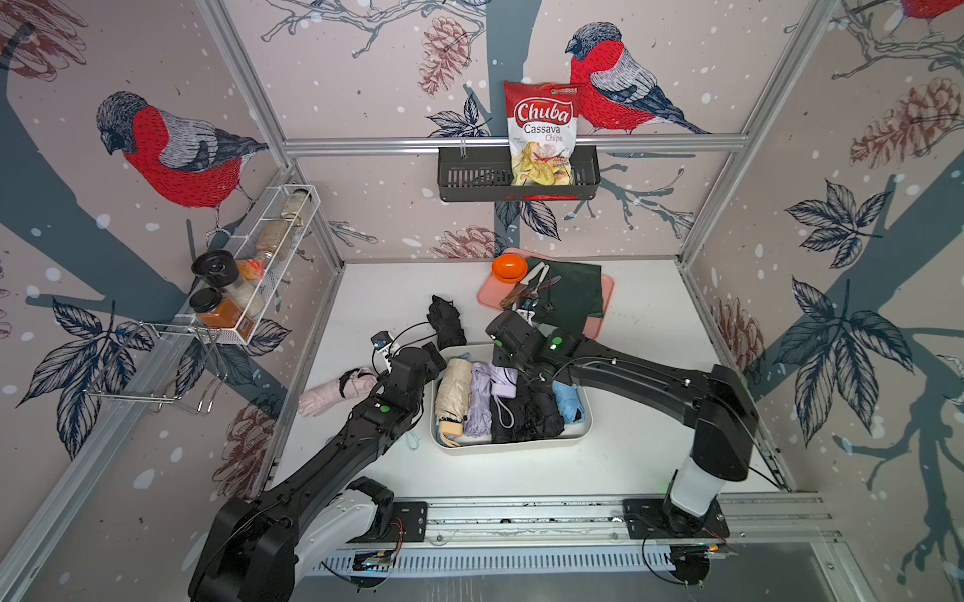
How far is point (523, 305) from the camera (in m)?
0.74
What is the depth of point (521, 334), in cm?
61.7
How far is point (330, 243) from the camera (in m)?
1.21
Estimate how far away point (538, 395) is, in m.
0.87
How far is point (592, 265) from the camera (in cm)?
120.7
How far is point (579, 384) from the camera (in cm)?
56.8
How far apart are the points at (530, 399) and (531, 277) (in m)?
0.43
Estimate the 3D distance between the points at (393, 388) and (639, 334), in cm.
72.6
